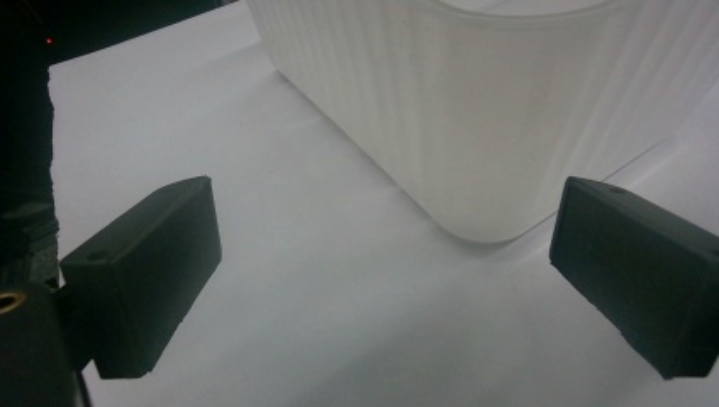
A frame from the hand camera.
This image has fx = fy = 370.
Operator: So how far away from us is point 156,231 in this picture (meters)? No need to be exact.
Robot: Around 0.07 m.
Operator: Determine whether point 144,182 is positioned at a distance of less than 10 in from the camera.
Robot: Yes.
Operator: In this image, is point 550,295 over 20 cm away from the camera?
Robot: No.
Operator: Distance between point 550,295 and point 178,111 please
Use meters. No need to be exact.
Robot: Around 0.25 m.
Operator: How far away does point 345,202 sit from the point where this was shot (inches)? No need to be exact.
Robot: Around 7 in.
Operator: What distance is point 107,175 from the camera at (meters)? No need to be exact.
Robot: Around 0.22 m.
